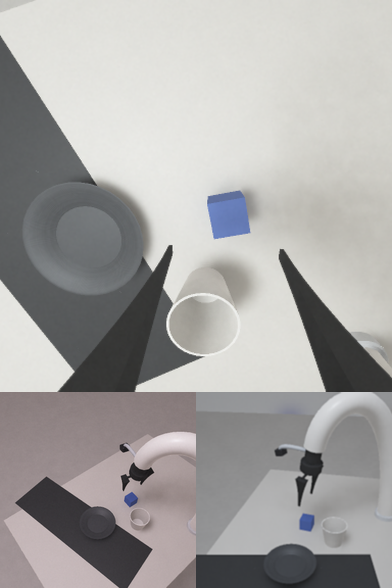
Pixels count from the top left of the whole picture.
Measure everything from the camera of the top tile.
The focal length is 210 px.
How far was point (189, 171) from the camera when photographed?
304 mm

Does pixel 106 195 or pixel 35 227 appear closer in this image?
pixel 106 195

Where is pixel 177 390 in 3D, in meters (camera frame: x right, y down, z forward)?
(-0.031, 0.353, 0.389)

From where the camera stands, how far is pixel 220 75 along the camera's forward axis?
0.903 ft

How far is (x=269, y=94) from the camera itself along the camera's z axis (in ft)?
0.901

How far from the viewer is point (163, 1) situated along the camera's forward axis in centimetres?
26.3

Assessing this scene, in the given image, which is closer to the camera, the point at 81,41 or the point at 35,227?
the point at 81,41

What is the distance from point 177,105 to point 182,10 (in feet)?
0.362

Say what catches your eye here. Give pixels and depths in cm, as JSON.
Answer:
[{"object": "cube", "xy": [228, 214], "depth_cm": 26.4}, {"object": "cup", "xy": [203, 314], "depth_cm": 32.2}, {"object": "plate", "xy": [83, 239], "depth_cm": 33.4}]

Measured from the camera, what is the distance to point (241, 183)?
0.990 feet

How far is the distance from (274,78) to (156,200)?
231mm

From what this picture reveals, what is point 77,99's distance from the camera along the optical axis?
0.296 m

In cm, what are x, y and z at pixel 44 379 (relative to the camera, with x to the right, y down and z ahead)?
(-27.3, 33.2, 40.4)

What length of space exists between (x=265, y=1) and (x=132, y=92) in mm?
198

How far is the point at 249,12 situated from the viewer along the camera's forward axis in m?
0.258

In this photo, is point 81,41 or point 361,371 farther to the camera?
point 81,41

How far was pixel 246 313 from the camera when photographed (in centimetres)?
34.6

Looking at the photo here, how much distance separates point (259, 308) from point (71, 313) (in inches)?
12.29
